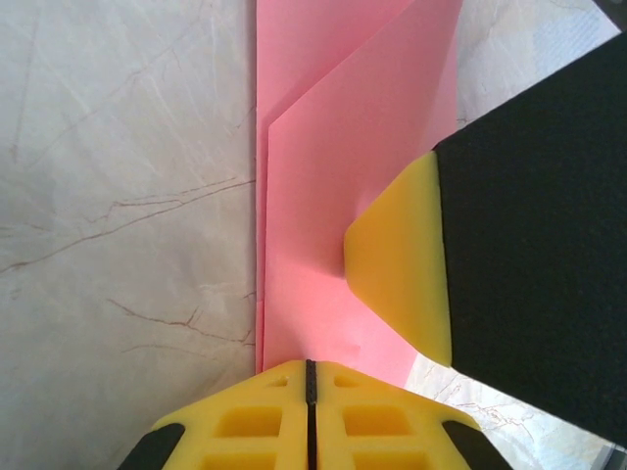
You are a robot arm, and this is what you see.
Q1. which one closer to camera, the point at (314, 58) or the point at (84, 206)?
[a] the point at (314, 58) [b] the point at (84, 206)
A1. b

Q2. distance the point at (306, 415) and the point at (314, 58)
[a] 3.8 centimetres [b] 8.3 centimetres
A2. b

Q3. Can you estimate how far the point at (625, 236) is from the point at (249, 241)?
[a] 19.9 centimetres [b] 6.6 centimetres [c] 11.5 centimetres [d] 34.5 centimetres
A3. b

Q4. Depth to the point at (181, 349), please.
[a] 12.1 centimetres [b] 7.7 centimetres [c] 19.0 centimetres [d] 4.9 centimetres
A4. b

Q5. Report the depth difference of the point at (423, 405) with respect to the point at (625, 236).
[a] 2.2 centimetres [b] 1.2 centimetres
A5. a

Q6. the point at (249, 241) or the point at (306, 415) nearer to camera
[a] the point at (306, 415) [b] the point at (249, 241)
A6. a

Q7. What is the distance between the point at (84, 206) and the point at (423, 405), measured point to point?
[a] 13.7 centimetres [b] 6.8 centimetres
A7. b

